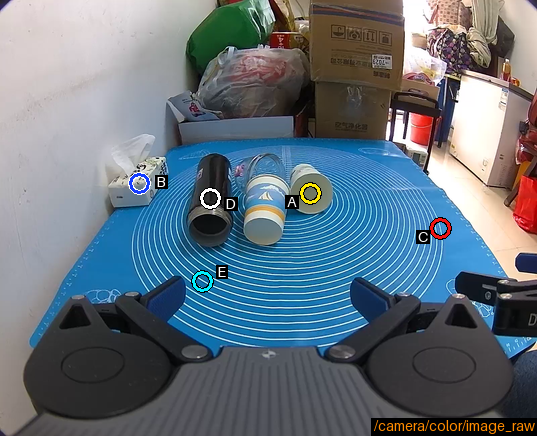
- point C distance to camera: 35 cm
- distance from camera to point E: 30 cm
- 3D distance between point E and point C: 38 cm
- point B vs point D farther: point B
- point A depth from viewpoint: 39 cm
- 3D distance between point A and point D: 15 cm
